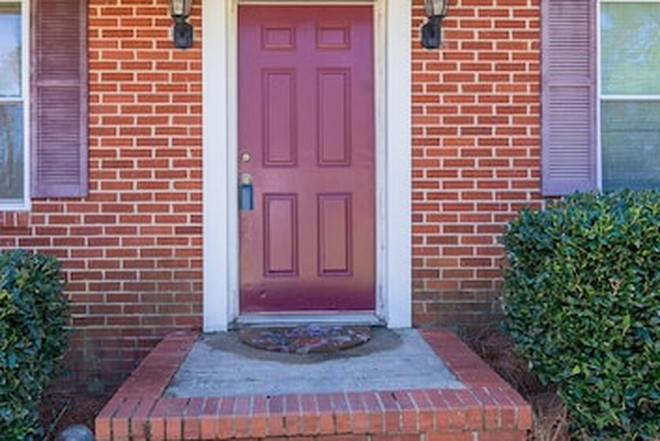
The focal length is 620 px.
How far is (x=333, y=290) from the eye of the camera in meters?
4.02

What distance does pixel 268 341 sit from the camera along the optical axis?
360 centimetres

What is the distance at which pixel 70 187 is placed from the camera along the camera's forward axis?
3.64 m

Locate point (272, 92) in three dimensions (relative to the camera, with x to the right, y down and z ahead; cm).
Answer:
(-37, -81, 387)

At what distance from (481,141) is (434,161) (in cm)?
31

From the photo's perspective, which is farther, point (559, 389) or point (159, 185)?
point (159, 185)

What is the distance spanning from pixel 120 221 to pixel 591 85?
9.77ft

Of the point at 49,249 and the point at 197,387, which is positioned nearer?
the point at 197,387

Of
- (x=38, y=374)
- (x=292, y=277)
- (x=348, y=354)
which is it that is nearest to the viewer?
(x=38, y=374)

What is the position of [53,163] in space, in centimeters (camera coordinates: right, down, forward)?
(-166, -34, 363)

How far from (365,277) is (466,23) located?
5.57 ft

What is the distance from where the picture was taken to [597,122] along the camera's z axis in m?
3.89

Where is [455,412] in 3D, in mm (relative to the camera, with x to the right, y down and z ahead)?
(511, 784, 2678)

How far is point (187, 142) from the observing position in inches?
146

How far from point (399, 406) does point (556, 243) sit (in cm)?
103

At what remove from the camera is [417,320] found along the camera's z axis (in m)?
3.92

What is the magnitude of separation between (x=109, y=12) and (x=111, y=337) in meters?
1.96

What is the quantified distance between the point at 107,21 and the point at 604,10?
306cm

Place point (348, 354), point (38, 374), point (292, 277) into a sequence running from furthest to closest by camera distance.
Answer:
point (292, 277) > point (348, 354) > point (38, 374)

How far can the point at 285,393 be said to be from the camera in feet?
9.34

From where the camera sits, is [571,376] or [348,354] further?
[348,354]

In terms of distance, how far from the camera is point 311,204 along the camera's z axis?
397 cm

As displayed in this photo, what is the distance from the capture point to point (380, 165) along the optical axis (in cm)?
390
